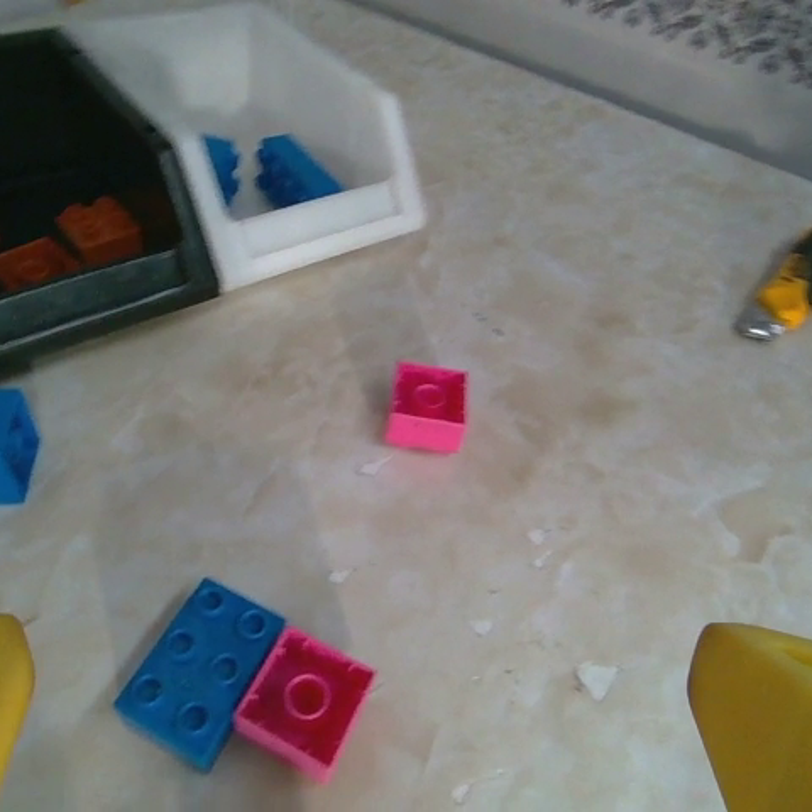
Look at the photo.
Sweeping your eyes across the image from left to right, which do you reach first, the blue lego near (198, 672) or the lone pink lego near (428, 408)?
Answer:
The blue lego
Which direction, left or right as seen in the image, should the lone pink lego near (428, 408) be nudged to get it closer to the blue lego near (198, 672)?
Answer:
Left
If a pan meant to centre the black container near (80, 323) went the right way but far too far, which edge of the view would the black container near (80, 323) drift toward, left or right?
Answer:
Right
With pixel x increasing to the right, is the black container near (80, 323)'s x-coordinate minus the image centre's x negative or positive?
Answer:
Negative
